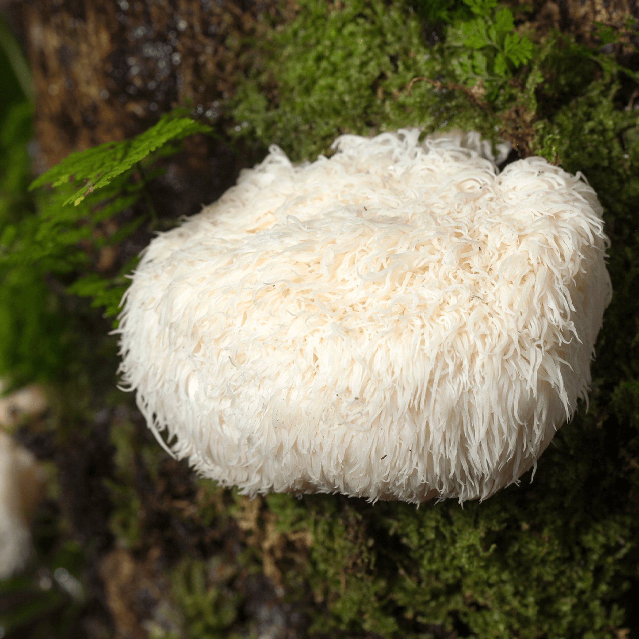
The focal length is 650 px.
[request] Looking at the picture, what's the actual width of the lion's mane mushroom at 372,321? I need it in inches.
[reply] 5.3 inches
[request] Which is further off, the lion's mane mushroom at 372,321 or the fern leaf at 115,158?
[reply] the fern leaf
